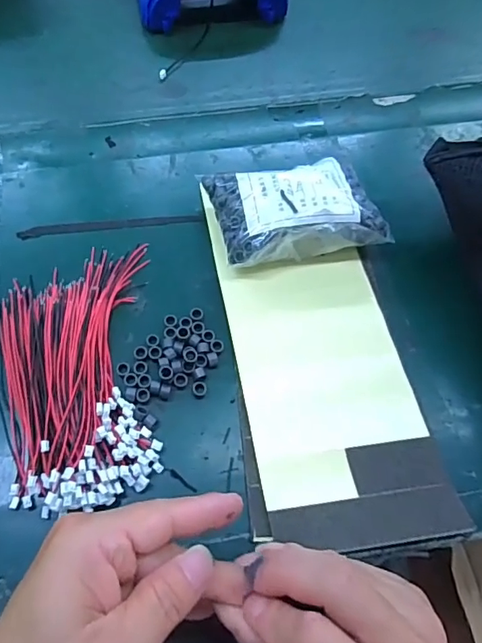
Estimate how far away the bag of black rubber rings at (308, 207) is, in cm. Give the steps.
Opposite edges: (220, 231), (377, 207)
Physical size ≈ 13.2 cm
Size in the image = sqrt((377 - 220)^2 + (231 - 207)^2) = 159 px
Focal length ≈ 490 px
Distance = focal length * physical size / size in the image = 490 * 13.2 / 159 = 40.7 cm
